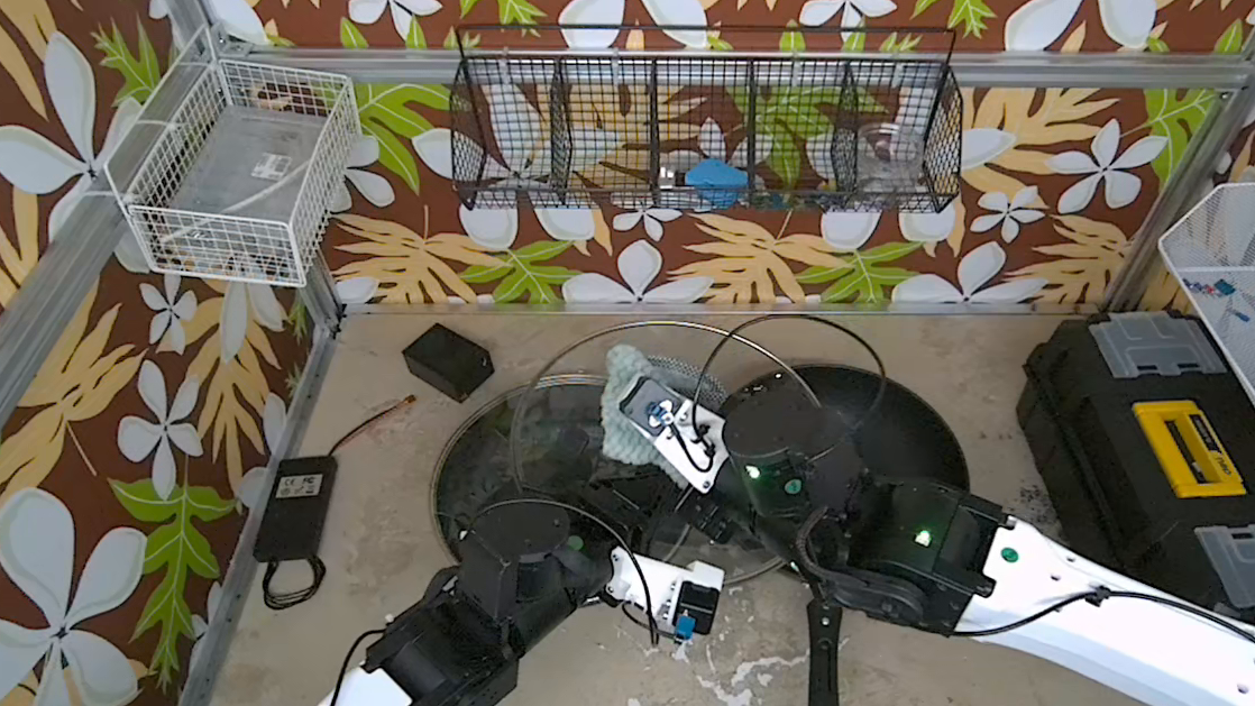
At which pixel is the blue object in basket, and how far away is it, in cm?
(720, 181), 95.2 cm
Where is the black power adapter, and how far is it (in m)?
(298, 511), 1.001 m
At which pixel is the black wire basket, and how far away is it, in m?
(759, 121), 0.996 m
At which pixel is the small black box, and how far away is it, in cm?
(439, 356), 114.6 cm
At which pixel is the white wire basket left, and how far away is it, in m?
(237, 170), 0.871 m
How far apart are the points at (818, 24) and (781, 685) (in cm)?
73.5
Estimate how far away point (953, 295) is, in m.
1.266
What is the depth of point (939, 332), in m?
1.204
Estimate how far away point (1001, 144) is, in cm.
105.0
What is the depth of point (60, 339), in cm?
71.6
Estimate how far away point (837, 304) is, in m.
1.276
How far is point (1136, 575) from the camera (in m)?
0.837
